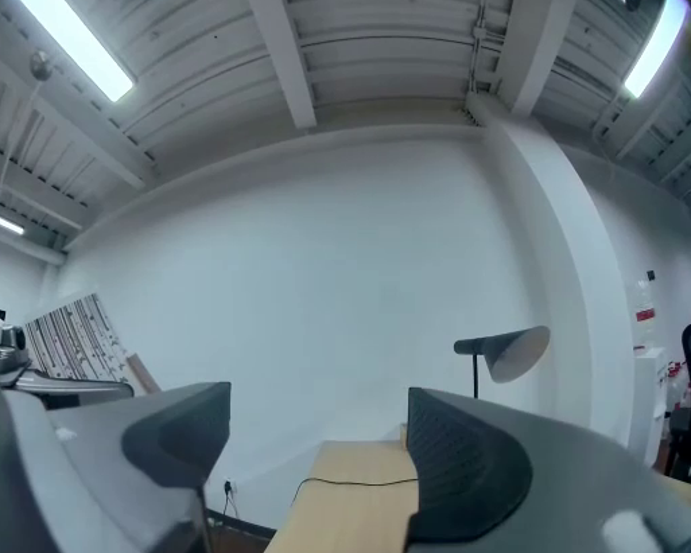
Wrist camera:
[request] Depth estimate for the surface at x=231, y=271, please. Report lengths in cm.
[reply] 110.1 cm.
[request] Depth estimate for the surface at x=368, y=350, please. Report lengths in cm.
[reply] 91.3 cm.
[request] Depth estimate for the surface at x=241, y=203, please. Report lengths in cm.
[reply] 125.8 cm.
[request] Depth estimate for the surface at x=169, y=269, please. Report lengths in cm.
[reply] 115.3 cm.
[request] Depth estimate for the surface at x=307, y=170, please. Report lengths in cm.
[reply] 129.5 cm.
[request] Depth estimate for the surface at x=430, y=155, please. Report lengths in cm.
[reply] 126.4 cm.
